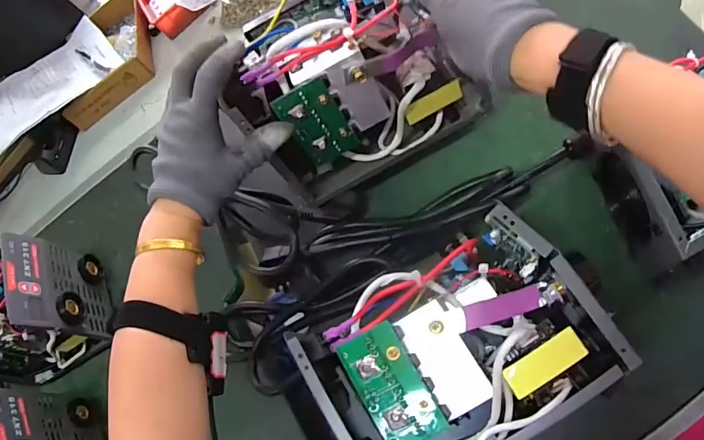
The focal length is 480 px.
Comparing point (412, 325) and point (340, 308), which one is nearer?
point (412, 325)

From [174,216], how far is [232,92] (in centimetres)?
10.8

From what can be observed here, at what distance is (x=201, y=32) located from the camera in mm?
692

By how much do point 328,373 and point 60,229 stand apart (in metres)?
0.529

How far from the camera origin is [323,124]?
405mm

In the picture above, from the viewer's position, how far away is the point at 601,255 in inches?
15.63

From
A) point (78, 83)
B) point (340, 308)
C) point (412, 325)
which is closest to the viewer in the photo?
point (412, 325)

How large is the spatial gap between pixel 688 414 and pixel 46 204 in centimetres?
88.1

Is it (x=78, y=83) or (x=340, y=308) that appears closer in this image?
(x=340, y=308)

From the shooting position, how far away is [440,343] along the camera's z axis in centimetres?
33.9

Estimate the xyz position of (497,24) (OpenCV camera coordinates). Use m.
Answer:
(0.091, -0.123, 0.273)

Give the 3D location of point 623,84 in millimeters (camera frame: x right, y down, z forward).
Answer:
(149, -71, 225)

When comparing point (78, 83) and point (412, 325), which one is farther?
point (78, 83)

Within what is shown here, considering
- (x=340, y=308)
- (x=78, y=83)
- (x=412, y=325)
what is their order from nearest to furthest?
(x=412, y=325)
(x=340, y=308)
(x=78, y=83)

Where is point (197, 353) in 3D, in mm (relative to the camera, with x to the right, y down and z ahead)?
(-111, 98, 321)

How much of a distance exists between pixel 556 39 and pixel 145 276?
318 mm

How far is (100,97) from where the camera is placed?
66.6 cm

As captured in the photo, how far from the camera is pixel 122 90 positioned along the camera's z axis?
2.238 ft

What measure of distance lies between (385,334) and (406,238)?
0.126m

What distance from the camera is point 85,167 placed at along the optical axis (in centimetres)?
66.7

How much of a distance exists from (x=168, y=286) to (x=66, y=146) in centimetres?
55.0

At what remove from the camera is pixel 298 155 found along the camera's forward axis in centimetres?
42.1

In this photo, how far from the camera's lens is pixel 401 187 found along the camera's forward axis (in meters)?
0.484
